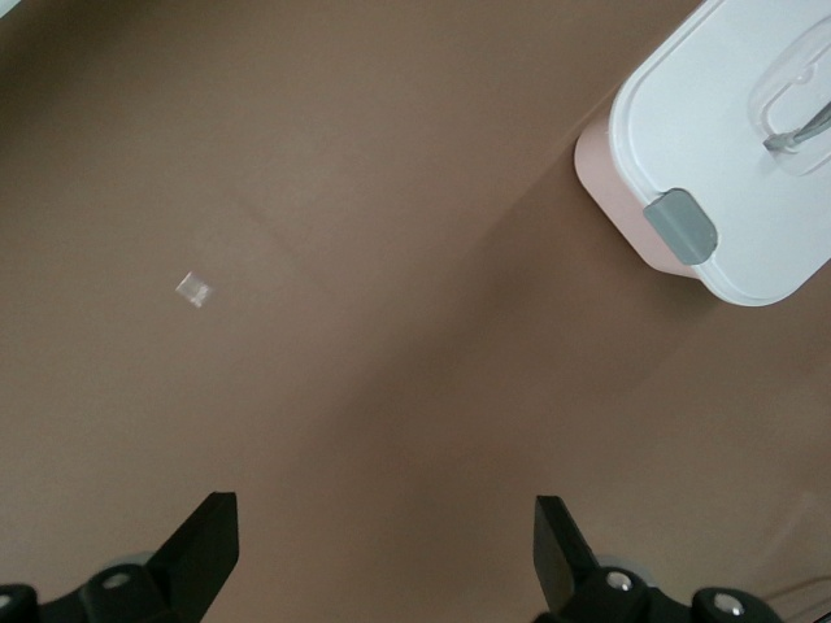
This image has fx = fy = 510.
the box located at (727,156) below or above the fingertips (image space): above
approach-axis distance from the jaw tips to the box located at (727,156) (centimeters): 24.6
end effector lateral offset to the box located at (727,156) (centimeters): 25.3 to the right
